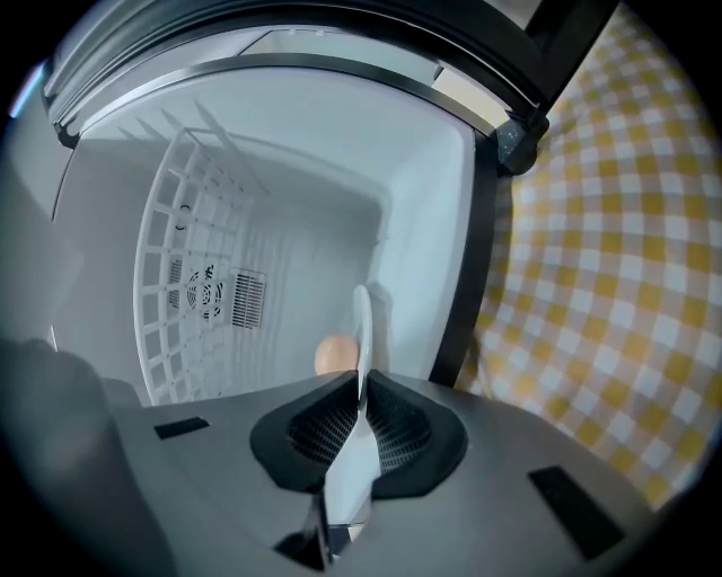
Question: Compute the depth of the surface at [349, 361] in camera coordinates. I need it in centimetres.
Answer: 13cm

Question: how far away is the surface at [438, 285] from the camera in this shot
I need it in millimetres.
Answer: 82mm

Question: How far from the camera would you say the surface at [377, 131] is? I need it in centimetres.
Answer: 10cm

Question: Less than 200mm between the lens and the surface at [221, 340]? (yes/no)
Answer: no

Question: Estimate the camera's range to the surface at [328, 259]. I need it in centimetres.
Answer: 27cm

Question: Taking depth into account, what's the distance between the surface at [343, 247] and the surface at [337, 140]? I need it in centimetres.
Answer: 17cm

